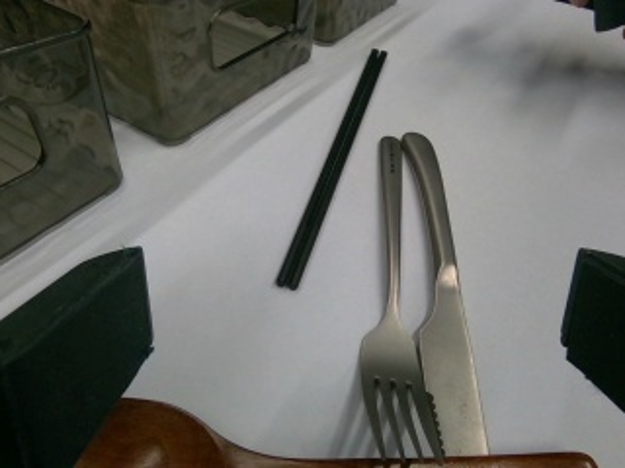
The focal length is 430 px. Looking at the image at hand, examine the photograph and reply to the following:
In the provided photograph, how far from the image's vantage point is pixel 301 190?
0.740 ft

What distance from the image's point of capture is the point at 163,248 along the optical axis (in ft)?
0.62

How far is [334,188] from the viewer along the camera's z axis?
22.9 cm

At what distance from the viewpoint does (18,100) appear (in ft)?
0.49

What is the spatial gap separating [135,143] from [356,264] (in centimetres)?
14.1

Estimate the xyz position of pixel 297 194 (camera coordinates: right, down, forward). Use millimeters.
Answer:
(-8, -21, 224)

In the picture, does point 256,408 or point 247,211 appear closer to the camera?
point 256,408

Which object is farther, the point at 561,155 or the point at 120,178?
the point at 561,155

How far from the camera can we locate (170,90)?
0.21 meters

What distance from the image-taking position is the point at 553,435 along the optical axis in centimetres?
15.1

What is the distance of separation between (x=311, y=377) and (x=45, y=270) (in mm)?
118

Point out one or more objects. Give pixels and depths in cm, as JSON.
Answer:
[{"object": "spoon", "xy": [196, 443], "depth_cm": 12.7}, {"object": "fork", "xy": [389, 293], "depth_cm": 18.4}]

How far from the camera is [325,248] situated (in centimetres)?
20.0

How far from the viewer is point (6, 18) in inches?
7.45

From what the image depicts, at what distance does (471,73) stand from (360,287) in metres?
0.24

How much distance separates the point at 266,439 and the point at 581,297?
106 mm

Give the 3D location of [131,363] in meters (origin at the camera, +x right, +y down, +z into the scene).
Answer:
(-0.035, 0.025, 0.081)
